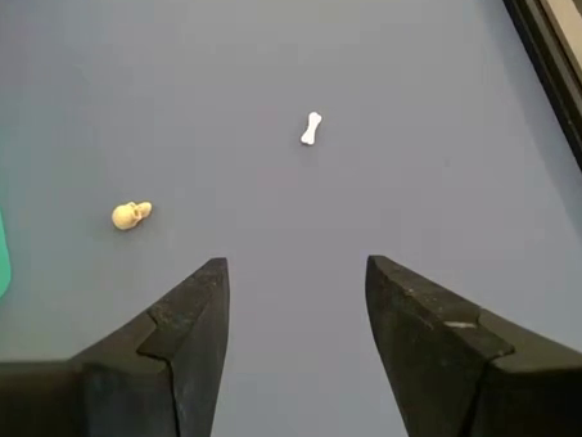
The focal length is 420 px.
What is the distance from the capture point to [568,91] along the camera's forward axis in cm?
34.3

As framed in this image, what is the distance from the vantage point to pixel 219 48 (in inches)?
12.43

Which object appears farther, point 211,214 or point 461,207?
point 461,207

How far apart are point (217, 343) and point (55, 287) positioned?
7.77 inches

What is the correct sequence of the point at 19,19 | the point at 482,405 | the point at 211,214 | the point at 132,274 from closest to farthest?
the point at 482,405
the point at 132,274
the point at 211,214
the point at 19,19

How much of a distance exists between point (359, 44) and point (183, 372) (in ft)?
1.075

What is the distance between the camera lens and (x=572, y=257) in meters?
0.301

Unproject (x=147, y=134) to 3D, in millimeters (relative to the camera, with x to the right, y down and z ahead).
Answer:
(-100, -58, 281)

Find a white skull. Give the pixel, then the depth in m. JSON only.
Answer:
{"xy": [131, 214], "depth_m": 0.250}

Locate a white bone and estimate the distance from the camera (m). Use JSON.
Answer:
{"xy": [311, 130], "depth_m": 0.297}

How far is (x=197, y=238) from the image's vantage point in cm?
26.2

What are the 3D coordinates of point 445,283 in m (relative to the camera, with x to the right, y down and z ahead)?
(0.099, 0.042, 0.279)

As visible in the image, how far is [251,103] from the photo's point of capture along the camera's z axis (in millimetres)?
302

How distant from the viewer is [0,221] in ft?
0.799

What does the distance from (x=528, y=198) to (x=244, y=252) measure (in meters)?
0.208

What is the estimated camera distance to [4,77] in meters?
0.279

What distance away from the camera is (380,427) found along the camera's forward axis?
9.54 inches

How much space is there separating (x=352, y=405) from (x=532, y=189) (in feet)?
0.662

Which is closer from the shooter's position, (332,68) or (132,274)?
(132,274)
